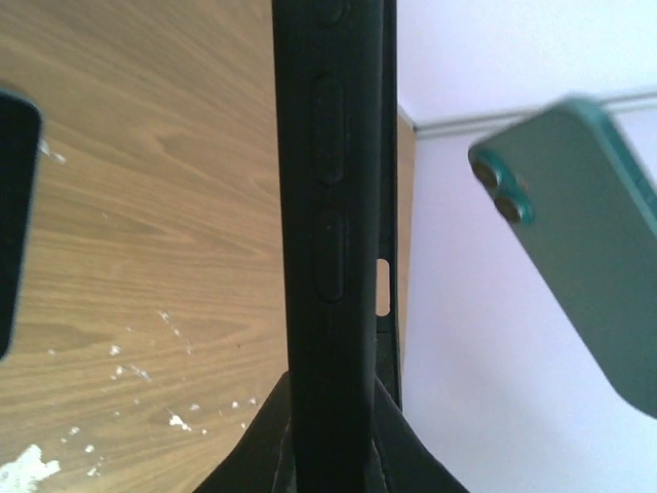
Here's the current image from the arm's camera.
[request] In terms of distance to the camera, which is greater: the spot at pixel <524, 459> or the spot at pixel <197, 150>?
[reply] The spot at pixel <524, 459>
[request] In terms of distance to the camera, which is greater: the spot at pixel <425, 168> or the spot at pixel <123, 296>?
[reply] The spot at pixel <425, 168>
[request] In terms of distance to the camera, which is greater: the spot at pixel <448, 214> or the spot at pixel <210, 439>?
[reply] The spot at pixel <448, 214>
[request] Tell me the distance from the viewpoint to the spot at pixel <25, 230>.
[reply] 220 mm
